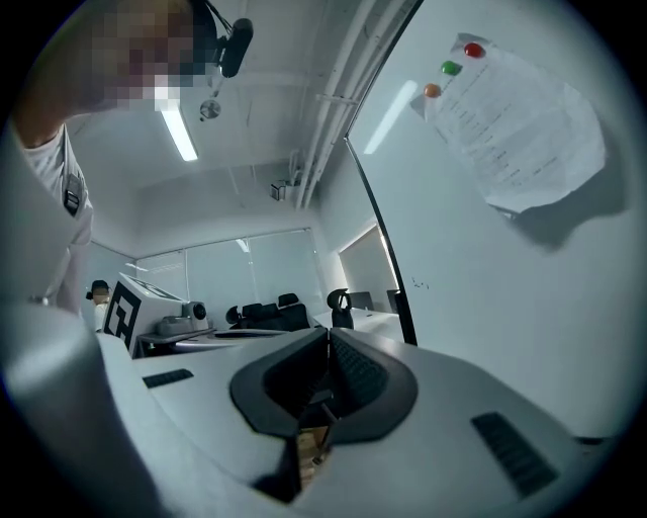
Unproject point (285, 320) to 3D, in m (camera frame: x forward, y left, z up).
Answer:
(1.689, 0.479, -0.771)

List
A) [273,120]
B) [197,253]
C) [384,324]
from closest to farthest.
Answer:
1. [384,324]
2. [273,120]
3. [197,253]

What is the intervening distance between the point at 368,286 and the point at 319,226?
1509 millimetres

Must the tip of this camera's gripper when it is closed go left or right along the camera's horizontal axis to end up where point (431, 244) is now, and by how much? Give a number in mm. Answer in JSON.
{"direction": "right", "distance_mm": 224}

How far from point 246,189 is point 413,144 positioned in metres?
3.178

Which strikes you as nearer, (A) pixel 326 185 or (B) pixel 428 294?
(B) pixel 428 294

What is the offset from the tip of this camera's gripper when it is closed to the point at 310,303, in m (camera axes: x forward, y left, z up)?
(2.462, 0.259, -0.782)

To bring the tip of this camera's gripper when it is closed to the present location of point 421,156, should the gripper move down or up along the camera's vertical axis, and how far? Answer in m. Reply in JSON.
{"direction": "up", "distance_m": 0.254}

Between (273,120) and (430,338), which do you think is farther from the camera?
(273,120)

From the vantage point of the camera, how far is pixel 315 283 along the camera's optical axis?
2.674 meters

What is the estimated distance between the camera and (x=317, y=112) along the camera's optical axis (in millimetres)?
1718

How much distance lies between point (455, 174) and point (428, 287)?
0.236 metres

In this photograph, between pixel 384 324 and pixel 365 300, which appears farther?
pixel 365 300

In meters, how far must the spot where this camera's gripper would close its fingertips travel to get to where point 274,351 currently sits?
0.046

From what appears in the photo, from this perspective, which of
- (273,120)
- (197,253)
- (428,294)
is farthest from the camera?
(197,253)

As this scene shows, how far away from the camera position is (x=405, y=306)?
0.373 metres

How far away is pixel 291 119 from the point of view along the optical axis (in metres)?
1.851

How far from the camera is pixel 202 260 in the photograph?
2.203m

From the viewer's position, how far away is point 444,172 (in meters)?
0.218

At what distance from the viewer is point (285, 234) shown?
8.962ft

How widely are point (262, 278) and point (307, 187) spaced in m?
1.701

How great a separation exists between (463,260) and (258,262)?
266.6cm

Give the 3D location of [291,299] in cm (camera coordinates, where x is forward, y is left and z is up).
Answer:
(235.0, 55.1, -72.1)

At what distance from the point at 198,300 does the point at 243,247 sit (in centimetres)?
118.7

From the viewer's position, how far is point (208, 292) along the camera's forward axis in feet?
6.949

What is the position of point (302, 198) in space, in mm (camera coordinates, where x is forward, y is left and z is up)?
(2717, 434, 1036)

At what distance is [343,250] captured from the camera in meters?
2.650
